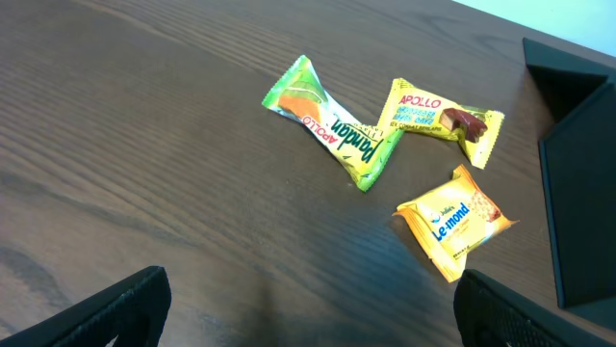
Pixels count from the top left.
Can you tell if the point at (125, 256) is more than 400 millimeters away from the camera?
No.
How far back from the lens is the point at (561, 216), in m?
0.254 meters.
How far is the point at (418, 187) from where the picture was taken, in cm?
The point at (418, 187) sits about 26.3 centimeters away.
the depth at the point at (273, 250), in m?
Estimated at 0.211 meters.
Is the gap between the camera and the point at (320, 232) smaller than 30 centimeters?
Yes.
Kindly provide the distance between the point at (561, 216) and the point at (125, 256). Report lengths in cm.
Approximately 32.8 centimeters.
